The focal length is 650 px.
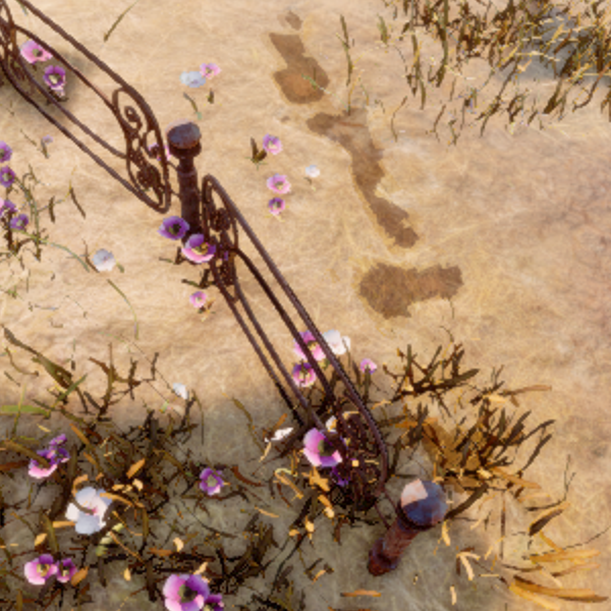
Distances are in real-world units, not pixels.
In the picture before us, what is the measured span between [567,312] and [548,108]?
183cm

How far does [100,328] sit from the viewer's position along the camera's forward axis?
3562mm

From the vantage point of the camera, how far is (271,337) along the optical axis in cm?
363

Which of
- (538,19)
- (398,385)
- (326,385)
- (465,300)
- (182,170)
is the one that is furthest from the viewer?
(538,19)

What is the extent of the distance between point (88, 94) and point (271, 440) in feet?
9.55

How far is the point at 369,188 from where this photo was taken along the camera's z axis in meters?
4.40

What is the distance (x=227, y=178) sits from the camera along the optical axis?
428 centimetres

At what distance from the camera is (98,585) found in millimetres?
2827

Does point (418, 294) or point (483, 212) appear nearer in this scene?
point (418, 294)

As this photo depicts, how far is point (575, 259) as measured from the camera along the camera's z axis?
165 inches

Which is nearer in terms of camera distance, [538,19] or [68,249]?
[68,249]

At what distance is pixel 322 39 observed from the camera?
5.27m

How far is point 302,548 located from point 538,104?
12.6 ft

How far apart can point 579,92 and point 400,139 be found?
65.2 inches

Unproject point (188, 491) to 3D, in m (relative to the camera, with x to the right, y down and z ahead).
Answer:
(-0.54, 0.89, 3.09)

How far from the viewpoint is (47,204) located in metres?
4.04

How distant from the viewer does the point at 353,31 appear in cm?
535

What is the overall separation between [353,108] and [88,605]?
3651 mm

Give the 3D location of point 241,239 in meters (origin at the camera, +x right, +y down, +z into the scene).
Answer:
(-0.37, -0.39, 3.99)

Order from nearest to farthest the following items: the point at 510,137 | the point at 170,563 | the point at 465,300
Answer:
the point at 170,563
the point at 465,300
the point at 510,137

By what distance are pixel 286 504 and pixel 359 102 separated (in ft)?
10.1

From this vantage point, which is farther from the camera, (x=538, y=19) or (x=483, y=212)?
(x=538, y=19)

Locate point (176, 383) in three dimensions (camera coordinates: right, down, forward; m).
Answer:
(-0.63, 0.40, 3.25)
